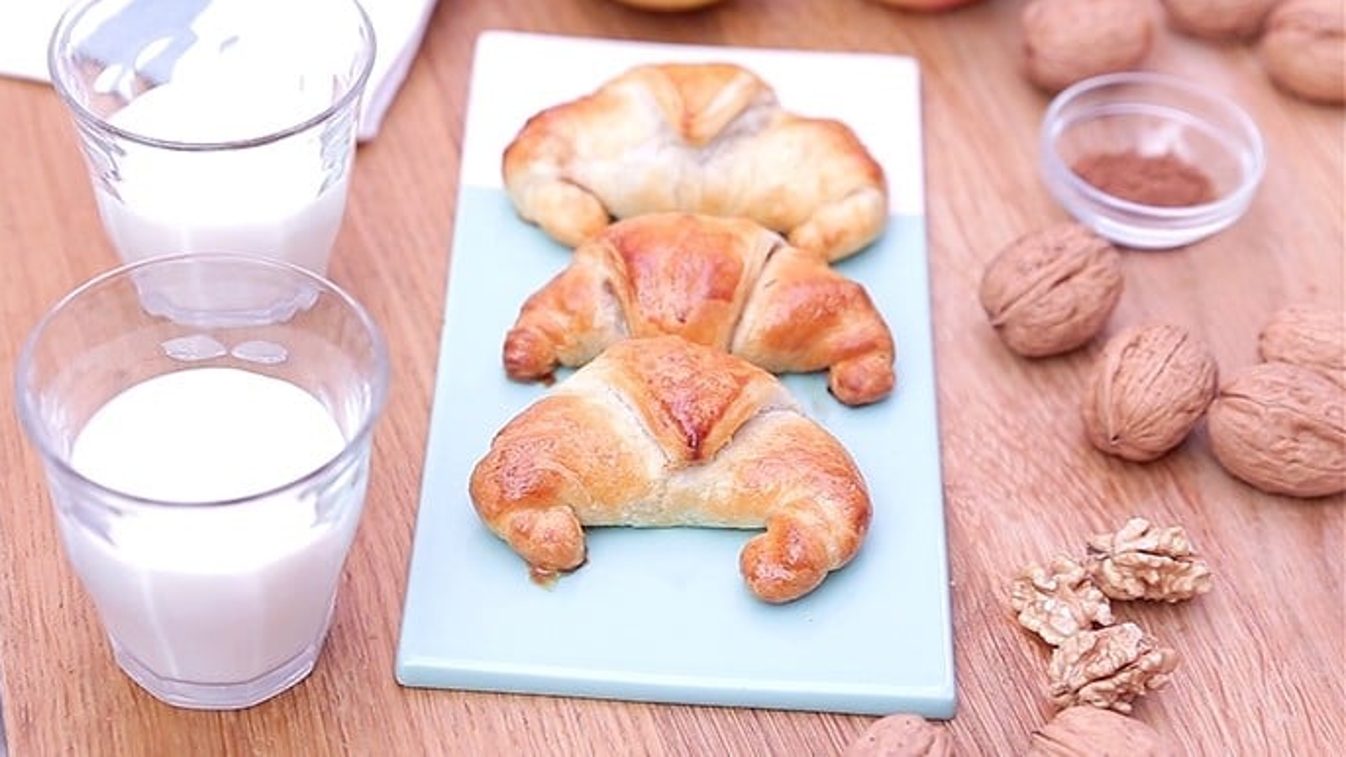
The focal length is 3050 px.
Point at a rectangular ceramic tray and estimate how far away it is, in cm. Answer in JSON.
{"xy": [679, 573], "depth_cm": 76.4}
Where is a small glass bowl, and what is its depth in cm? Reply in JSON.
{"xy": [1150, 136], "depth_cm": 91.3}
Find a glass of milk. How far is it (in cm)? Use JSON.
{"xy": [208, 461], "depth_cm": 71.8}
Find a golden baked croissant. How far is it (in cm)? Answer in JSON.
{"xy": [673, 465], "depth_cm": 76.2}
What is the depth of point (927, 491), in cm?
78.8
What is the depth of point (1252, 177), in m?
0.877
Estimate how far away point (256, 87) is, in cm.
83.6
